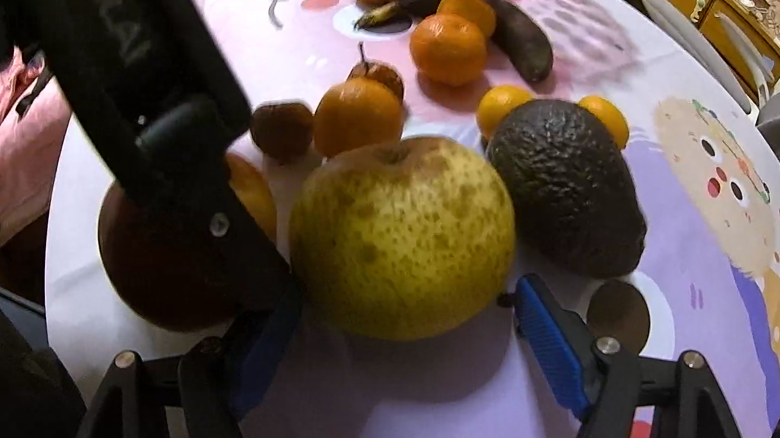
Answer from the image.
### For reaching the speckled yellow pear, does the dark avocado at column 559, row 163 go up or down in the picture?
down

### Which lateral direction should the dark avocado be displaced in so that it is horizontally centred in the frame, the camera remaining stationary?
left

### Is the speckled yellow pear less broad than 5 centimetres? (yes/no)
no

### Seen from the wrist camera, is moving the dark avocado toward the speckled yellow pear a move to the right or to the left?
left

